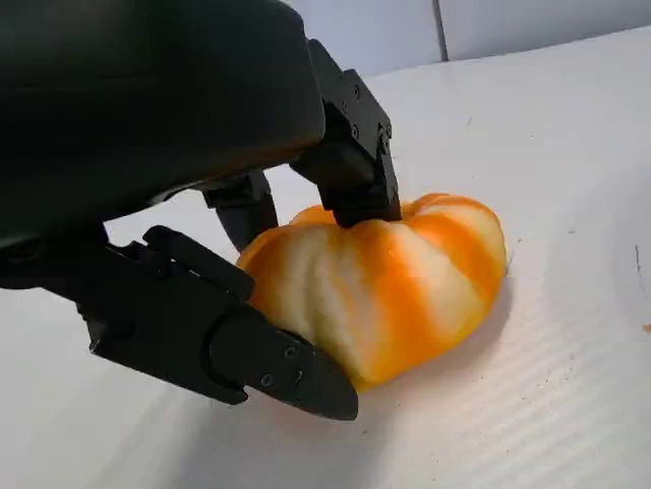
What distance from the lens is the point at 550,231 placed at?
186mm

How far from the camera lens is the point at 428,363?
149 millimetres

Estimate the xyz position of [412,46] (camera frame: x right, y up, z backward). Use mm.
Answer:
(92, 227, -451)

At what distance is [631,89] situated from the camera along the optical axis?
0.898 ft

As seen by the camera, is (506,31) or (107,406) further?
(506,31)

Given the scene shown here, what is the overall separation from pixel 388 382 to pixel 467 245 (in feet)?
0.19

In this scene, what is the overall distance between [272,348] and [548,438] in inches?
3.39

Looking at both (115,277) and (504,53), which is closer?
(115,277)

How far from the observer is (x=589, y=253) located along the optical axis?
16.8 cm

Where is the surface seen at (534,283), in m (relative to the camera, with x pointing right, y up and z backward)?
(0.083, -0.015, -0.163)

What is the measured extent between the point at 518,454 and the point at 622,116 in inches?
9.30

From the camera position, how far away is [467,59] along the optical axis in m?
0.43

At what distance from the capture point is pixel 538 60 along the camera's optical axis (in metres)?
0.36

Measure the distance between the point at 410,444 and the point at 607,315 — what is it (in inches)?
3.29

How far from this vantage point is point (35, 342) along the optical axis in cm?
24.8

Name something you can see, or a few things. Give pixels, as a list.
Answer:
- bread (397,280)

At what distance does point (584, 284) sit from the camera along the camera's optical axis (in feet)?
0.51

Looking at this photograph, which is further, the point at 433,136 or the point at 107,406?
the point at 433,136
